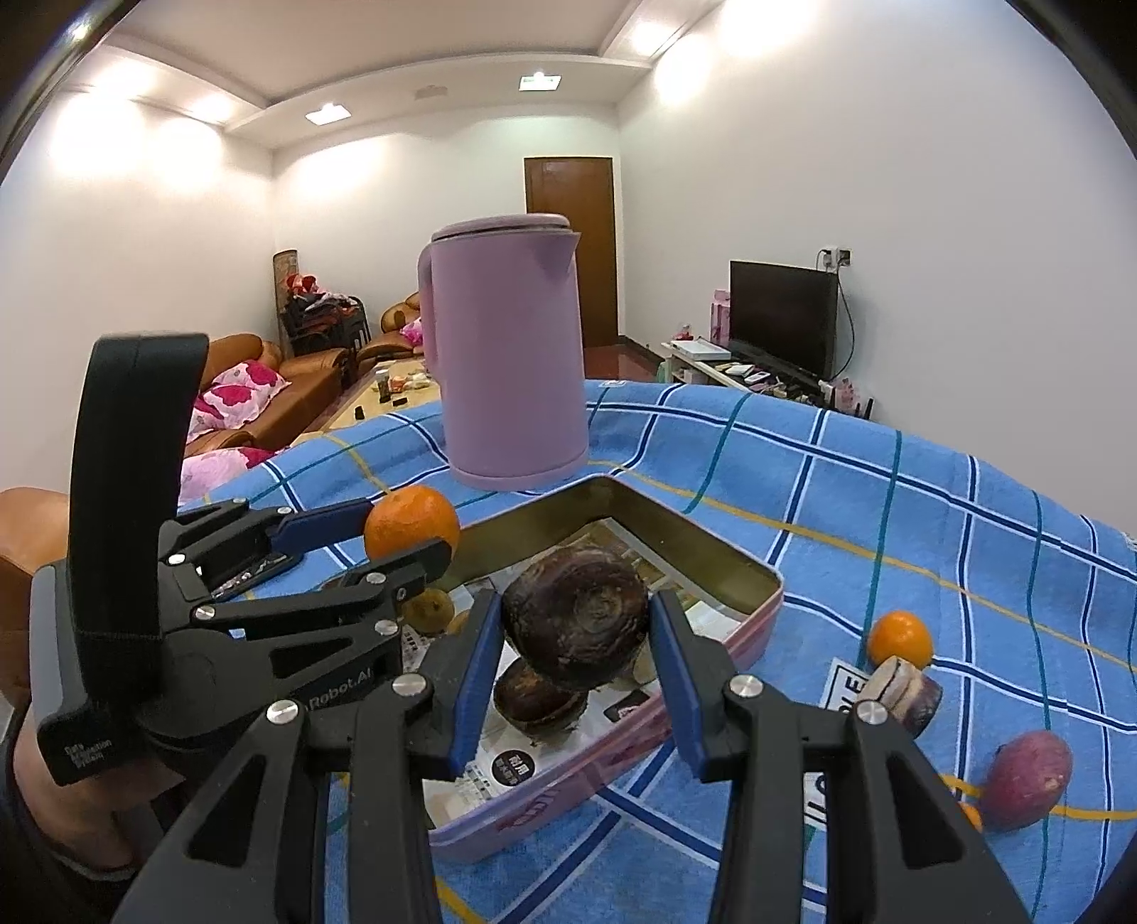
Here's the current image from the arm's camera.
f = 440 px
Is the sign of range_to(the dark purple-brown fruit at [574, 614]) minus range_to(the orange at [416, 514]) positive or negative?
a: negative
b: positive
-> a: negative
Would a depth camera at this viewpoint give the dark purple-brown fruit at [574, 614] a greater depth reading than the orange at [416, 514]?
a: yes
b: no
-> b: no
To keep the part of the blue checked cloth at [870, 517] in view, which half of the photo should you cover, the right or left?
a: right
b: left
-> b: left
